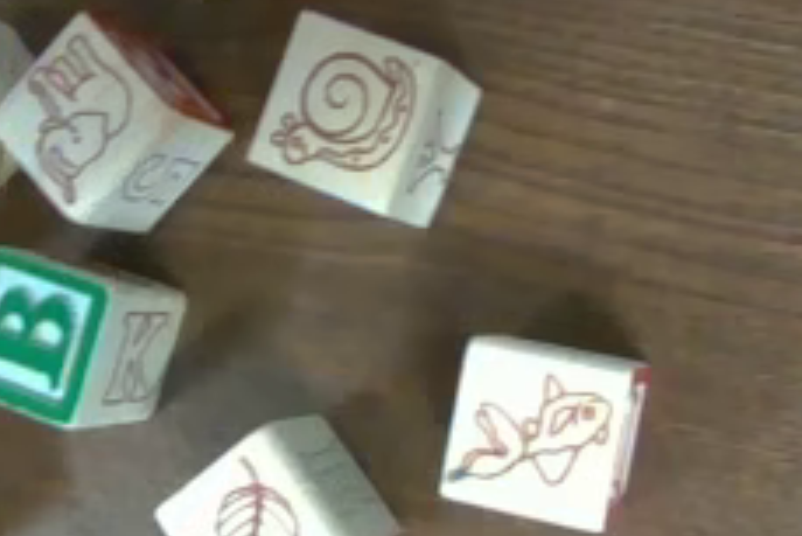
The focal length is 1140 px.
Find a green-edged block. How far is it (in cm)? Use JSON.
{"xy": [40, 303], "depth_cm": 22.5}
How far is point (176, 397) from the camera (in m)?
0.25
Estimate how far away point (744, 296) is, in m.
0.23
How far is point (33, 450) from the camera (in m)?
0.26
